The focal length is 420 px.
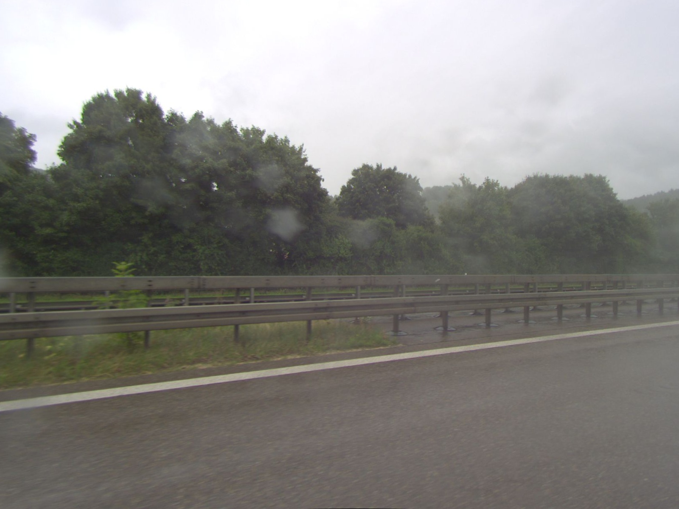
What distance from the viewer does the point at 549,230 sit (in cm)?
4544

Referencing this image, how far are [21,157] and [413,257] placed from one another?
29696 millimetres

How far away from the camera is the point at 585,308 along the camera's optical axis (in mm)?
11360

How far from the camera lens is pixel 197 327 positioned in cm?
733

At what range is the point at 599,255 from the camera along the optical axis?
1981 inches

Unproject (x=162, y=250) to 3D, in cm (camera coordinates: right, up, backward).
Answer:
(-1152, 25, -2782)

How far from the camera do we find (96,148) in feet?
86.1

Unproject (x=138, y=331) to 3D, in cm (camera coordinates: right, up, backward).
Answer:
(-287, -106, -613)

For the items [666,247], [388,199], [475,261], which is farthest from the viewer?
[666,247]

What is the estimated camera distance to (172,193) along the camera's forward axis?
27288mm

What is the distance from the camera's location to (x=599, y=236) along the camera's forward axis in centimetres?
4899

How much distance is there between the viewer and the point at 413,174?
146 ft

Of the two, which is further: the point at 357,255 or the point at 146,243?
the point at 357,255

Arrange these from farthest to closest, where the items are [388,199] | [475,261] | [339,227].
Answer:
[388,199]
[475,261]
[339,227]

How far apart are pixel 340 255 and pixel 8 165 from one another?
2186cm

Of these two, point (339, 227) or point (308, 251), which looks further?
point (339, 227)

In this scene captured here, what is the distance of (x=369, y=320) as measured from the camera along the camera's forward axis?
799 cm

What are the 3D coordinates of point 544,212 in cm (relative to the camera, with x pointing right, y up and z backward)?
(2292, 454, -4577)

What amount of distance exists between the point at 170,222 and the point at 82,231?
5093mm

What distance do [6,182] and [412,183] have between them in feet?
108

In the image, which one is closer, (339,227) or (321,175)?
(321,175)

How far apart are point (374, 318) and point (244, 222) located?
23438 millimetres

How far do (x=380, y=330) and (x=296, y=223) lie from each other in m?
25.7
